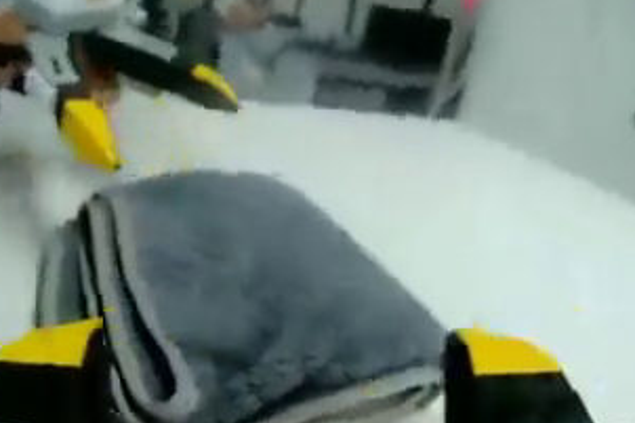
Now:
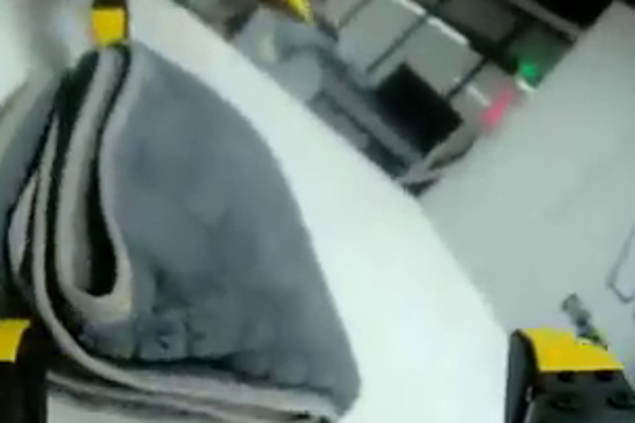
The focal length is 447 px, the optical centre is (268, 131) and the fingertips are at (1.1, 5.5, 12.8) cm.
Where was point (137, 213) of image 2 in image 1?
[178, 314]
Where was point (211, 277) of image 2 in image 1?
[264, 329]
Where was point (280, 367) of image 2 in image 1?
[358, 366]
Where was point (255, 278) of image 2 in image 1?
[308, 303]
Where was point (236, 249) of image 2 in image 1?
[280, 290]
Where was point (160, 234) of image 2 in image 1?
[204, 321]
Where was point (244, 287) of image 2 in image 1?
[299, 317]
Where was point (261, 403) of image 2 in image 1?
[363, 398]
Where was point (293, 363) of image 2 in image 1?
[371, 355]
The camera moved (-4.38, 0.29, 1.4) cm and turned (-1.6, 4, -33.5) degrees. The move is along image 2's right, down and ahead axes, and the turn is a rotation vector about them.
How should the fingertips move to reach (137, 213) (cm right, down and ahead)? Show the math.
Match in image 1: (178, 314)
Lens distortion: too large to triangulate
Depth by eye ≈ 15.5 cm
Right of the camera ≈ -4.7 cm
Down from the camera ≈ 3.0 cm
Offset = (right, down, depth) - fingertips = (-4.7, 3.0, 15.5) - (1.1, 5.5, 12.8) = (-5.8, -2.5, 2.7) cm
Between the fingers? no
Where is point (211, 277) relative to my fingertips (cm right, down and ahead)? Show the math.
Match in image 1: (264, 329)
Lens distortion: too large to triangulate
Depth by eye ≈ 15.5 cm
Right of the camera ≈ -2.1 cm
Down from the camera ≈ 5.3 cm
Offset = (right, down, depth) - fingertips = (-2.1, 5.3, 15.5) - (1.1, 5.5, 12.8) = (-3.2, -0.2, 2.7) cm
Between the fingers? no
